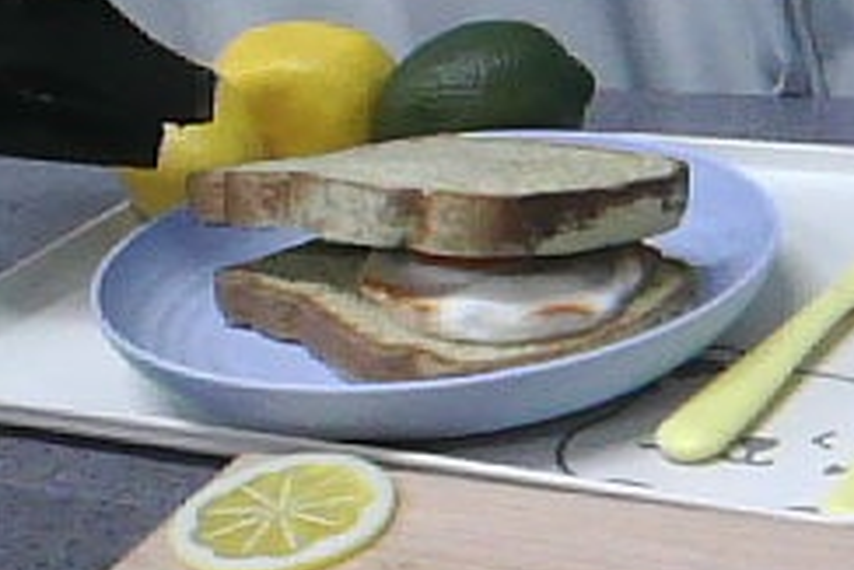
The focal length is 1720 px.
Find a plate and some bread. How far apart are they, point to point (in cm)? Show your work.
Plate: pixel (159, 319), depth ≈ 56.2 cm
Bread: pixel (463, 197), depth ≈ 49.4 cm
Difference across the image ≈ 11.1 cm
Depth difference = 56.2 − 49.4 = 6.8 cm
Distance = √(difference across the image² + depth difference²) = √(11.1² + 6.8²) = 13.0 cm
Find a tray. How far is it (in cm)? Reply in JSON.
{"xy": [12, 354], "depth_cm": 59.3}
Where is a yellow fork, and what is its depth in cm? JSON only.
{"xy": [712, 417], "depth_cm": 49.9}
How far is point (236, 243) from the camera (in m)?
0.60
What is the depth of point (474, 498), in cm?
45.6
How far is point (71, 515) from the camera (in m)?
0.50
